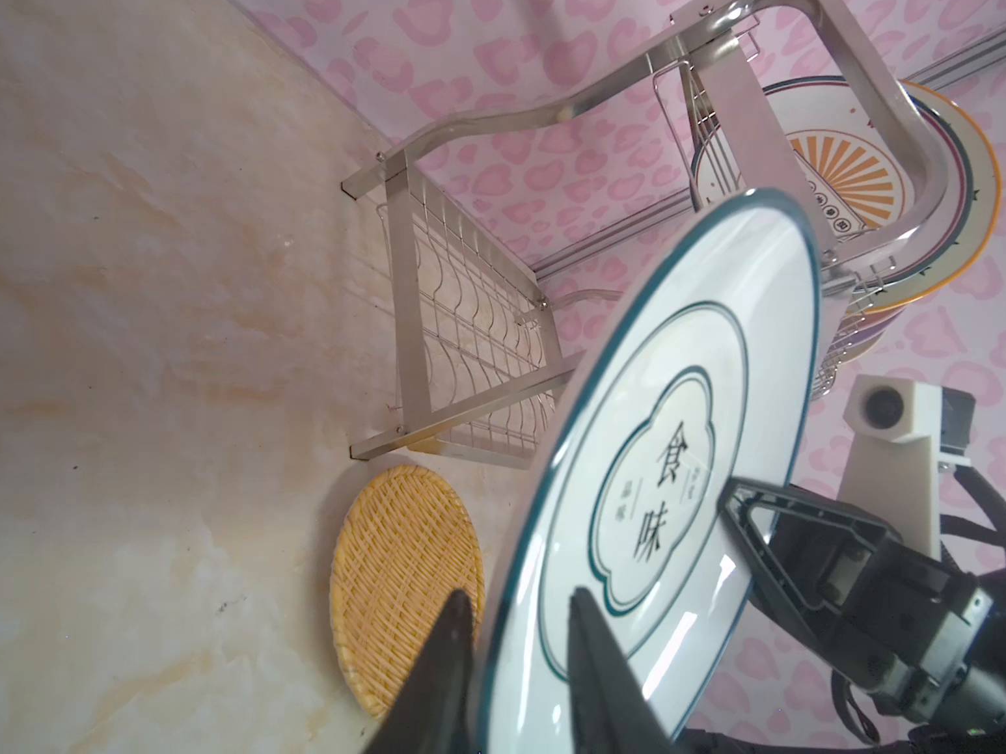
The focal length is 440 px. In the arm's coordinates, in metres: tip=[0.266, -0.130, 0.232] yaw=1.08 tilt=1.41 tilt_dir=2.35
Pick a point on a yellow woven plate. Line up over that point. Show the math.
Yellow woven plate: pixel (406, 552)
Going straight down, the gripper lands at: (39, 700)
Error right in the image ≈ 0.178 m
Error up in the image ≈ 0.115 m
Image right, in the arm's axes = (cos(yaw), sin(yaw)) = (cos(1.08), sin(1.08)) = (0.471, 0.882)
Image up, in the arm's axes = (-sin(yaw), cos(yaw)) = (-0.882, 0.471)
Move = error right × image right + error up × image up = 0.178 × (0.471, 0.882) + 0.115 × (-0.882, 0.471) = (-0.018, 0.211) m
Goal = tip + move = (0.266, -0.130) + (-0.018, 0.211) = (0.248, 0.081) m
Length of the move = √((-0.018)² + 0.211²) = 0.212 m
Already lined up (within 0.02 m)? 0.212 ≥ 0.02, so no
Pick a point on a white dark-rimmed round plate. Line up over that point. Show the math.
White dark-rimmed round plate: pixel (684, 403)
Going straight down, the gripper lands at: (39, 700)
Error right in the image ≈ 0.025 m
Error up in the image ≈ 0.054 m
Image right, in the arm's axes = (cos(yaw), sin(yaw)) = (cos(1.08), sin(1.08)) = (0.471, 0.882)
Image up, in the arm's axes = (-sin(yaw), cos(yaw)) = (-0.882, 0.471)
Move = error right × image right + error up × image up = 0.025 × (0.471, 0.882) + 0.054 × (-0.882, 0.471) = (-0.036, 0.047) m
Goal = tip + move = (0.266, -0.130) + (-0.036, 0.047) = (0.230, -0.083) m
Length of the move = √((-0.036)² + 0.047²) = 0.059 m
Already lined up (within 0.02 m)? 0.059 ≥ 0.02, so no
